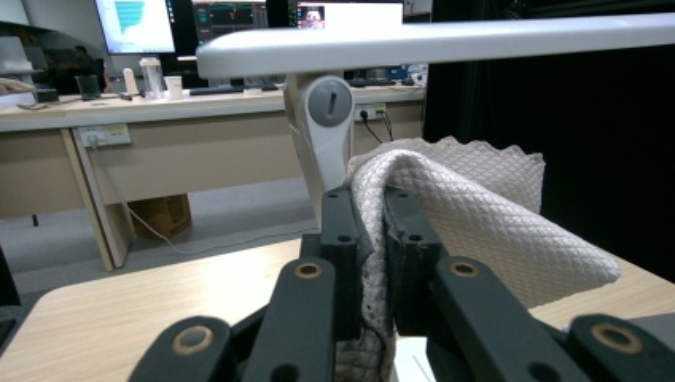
Pixel (440, 266) — depth in meters?
~0.07m
I need to know if the cloth at (470, 222) is closer than 0.3m to the camera. Reply YES or NO.
YES
Check whether the distance from the camera to pixel (510, 91) is below 2.7m. Reply YES or NO.
YES
Would you say pixel (110, 37) or pixel (239, 148) is farther from the camera?
Pixel (110, 37)
Find which of pixel (349, 295) and pixel (31, 142) lies farther from the camera.
Pixel (31, 142)
Does the gap between the lens and pixel (180, 183) exceed 0.79m? Reply YES or NO.
YES
